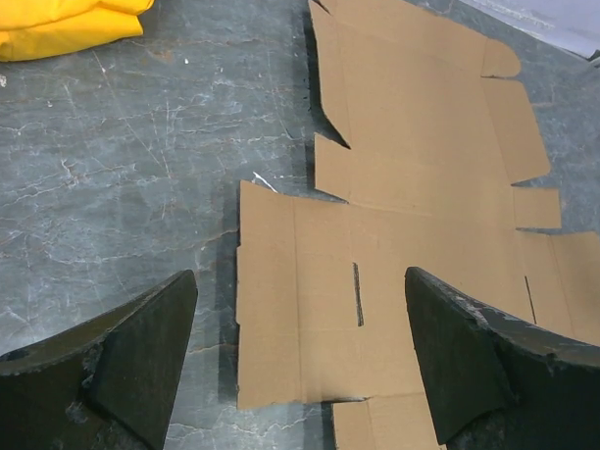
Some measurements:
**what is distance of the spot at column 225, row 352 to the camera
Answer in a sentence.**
In this image, the depth of the spot at column 225, row 352 is roughly 11.5 in.

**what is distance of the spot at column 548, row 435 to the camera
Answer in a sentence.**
In this image, the depth of the spot at column 548, row 435 is roughly 2.5 in.

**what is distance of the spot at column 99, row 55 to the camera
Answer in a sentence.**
In this image, the depth of the spot at column 99, row 55 is roughly 12.6 in.

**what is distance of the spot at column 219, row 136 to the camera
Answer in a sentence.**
In this image, the depth of the spot at column 219, row 136 is roughly 13.6 in.

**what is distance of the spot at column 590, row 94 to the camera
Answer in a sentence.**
In this image, the depth of the spot at column 590, row 94 is roughly 28.3 in.

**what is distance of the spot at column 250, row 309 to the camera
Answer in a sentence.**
In this image, the depth of the spot at column 250, row 309 is roughly 11.3 in.

